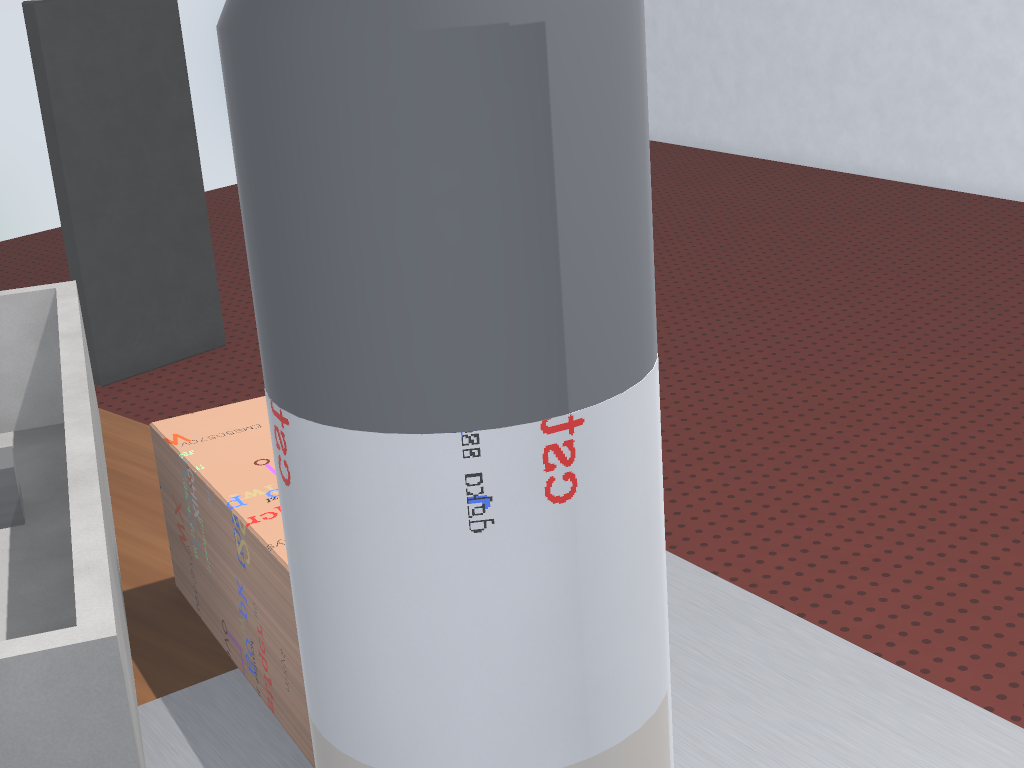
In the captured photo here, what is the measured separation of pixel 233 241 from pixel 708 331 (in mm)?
1842

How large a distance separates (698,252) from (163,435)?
143.13 inches

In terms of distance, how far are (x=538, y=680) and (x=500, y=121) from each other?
0.12 metres

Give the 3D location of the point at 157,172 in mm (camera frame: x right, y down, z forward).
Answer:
(-814, -486, 3336)

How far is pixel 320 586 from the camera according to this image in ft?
1.02

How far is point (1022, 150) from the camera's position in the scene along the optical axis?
4339 mm

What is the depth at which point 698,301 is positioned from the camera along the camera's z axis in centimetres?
364.4

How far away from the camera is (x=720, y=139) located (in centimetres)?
543.1

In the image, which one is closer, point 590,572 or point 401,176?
point 401,176

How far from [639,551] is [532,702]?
40 millimetres

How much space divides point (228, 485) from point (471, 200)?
0.24 metres

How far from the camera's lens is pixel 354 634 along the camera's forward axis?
309 mm

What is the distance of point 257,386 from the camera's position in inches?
128.45

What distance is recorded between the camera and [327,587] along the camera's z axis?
311 mm

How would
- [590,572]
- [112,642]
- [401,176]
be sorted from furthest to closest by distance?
[112,642] → [590,572] → [401,176]

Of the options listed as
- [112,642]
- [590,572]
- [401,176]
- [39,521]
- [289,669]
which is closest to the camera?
[401,176]

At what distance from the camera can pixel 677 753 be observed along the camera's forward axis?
445mm

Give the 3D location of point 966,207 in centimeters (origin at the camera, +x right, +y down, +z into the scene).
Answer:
(136.7, -53.1, 436.8)

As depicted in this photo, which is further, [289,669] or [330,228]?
[289,669]

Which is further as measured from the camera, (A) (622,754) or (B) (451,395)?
(A) (622,754)

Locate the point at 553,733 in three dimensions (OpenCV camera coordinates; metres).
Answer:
(0.009, 0.075, 0.311)

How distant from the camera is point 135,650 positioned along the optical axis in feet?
1.75
